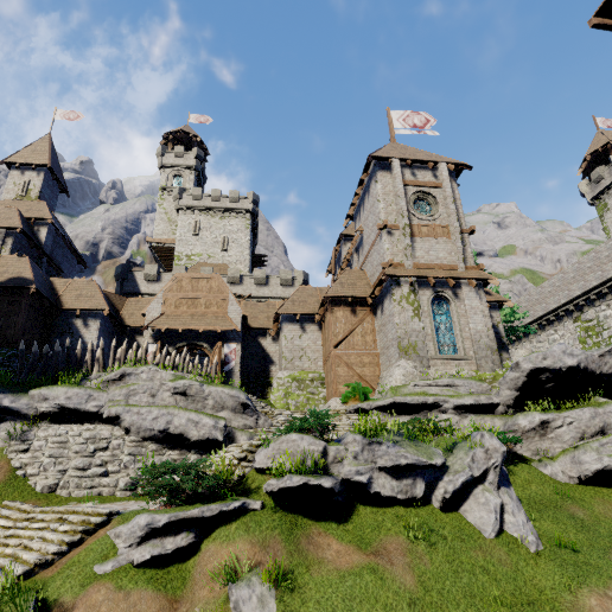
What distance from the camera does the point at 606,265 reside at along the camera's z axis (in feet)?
85.6

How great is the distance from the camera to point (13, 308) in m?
21.9

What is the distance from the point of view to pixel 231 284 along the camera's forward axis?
144ft

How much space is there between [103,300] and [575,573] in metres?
27.4

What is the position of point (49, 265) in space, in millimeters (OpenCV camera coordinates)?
(-20240, -3162, 30466)

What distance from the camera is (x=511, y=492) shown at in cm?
1107

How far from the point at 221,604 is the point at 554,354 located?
16078 mm

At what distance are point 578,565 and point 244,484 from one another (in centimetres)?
883

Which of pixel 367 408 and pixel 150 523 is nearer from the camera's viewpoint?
pixel 150 523

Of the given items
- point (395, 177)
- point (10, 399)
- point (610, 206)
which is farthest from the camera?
point (610, 206)

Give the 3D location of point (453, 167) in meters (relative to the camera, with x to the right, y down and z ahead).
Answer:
(10.10, -9.36, 26.29)

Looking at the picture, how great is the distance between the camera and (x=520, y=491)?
41.6 ft

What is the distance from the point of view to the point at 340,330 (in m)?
24.1

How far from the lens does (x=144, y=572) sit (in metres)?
8.17

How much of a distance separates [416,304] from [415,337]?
208 centimetres

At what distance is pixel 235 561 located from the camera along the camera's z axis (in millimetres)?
8235

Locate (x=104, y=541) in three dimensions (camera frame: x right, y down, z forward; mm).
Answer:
(-4854, 5705, 8947)

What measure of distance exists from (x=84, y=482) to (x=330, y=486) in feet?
33.1

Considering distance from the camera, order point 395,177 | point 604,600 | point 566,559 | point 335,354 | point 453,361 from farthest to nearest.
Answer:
point 395,177
point 335,354
point 453,361
point 566,559
point 604,600

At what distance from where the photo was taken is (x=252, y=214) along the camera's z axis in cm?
5487

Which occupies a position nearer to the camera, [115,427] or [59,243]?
[115,427]

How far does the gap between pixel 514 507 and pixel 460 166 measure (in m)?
23.2

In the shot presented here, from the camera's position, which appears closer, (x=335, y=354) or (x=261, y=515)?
(x=261, y=515)
